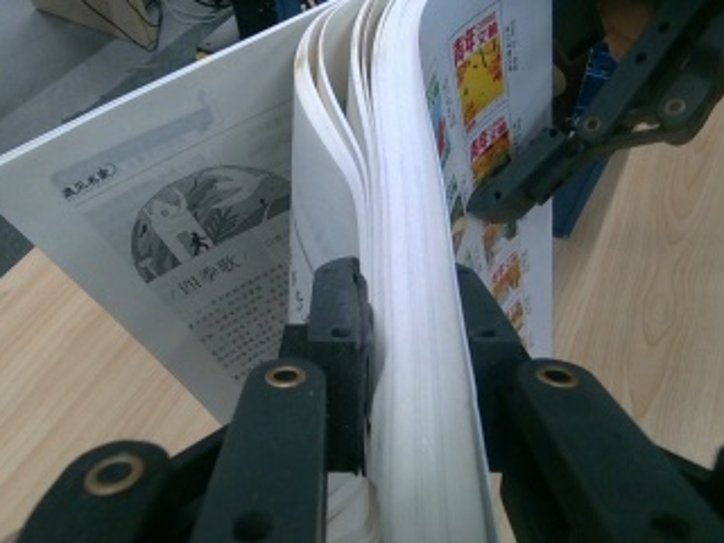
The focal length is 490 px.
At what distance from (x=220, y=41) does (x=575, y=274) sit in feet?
5.027

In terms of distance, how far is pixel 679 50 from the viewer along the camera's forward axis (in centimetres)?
15.5

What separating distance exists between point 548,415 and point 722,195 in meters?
0.465

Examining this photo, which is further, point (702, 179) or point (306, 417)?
point (702, 179)

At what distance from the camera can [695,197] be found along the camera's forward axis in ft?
1.392

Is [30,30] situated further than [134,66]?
Yes

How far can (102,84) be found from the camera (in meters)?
1.489

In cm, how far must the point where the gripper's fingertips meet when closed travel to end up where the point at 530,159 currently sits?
9.8

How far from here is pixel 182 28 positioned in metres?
1.654

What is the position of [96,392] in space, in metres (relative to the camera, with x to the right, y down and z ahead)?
(-0.186, 0.085, 0.333)

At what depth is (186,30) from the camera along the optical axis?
1642 millimetres

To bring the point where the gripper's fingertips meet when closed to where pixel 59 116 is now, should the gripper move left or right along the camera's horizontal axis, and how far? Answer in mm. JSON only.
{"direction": "left", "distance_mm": 900}

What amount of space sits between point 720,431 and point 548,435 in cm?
33.6

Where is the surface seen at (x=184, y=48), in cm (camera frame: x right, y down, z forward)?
(-58.7, -73.5, 158.7)

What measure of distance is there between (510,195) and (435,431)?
0.428 feet

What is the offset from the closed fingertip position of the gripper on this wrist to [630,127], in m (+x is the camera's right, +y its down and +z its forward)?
(0.084, -0.055, 0.052)

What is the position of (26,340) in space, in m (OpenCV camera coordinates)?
(-0.253, 0.052, 0.355)

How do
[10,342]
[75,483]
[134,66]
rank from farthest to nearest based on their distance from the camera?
[134,66]
[10,342]
[75,483]

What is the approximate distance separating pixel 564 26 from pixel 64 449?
1.199 ft

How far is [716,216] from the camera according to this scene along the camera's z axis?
41.3cm

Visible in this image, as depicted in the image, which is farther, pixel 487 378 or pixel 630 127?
pixel 630 127

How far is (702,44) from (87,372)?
381 mm

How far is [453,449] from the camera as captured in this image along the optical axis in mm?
67

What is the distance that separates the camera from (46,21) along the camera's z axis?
5.532ft

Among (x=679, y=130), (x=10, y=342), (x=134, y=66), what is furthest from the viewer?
(x=134, y=66)

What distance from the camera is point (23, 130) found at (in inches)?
54.07

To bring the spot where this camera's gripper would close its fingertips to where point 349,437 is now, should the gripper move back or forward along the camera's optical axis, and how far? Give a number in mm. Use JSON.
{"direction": "back", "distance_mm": 40}
